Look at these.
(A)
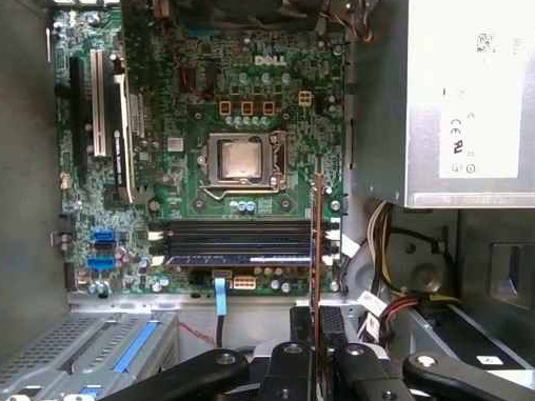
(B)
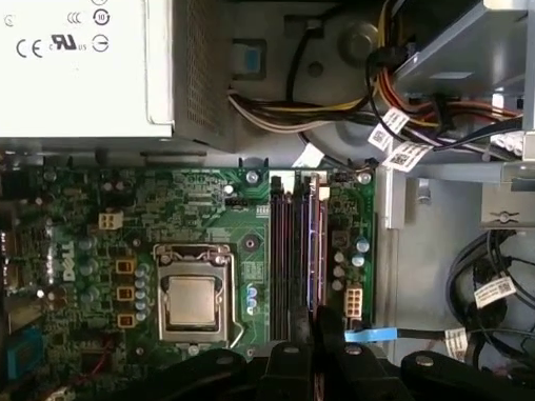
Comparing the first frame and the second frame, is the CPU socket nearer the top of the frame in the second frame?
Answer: No
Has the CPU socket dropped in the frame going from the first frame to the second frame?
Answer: Yes
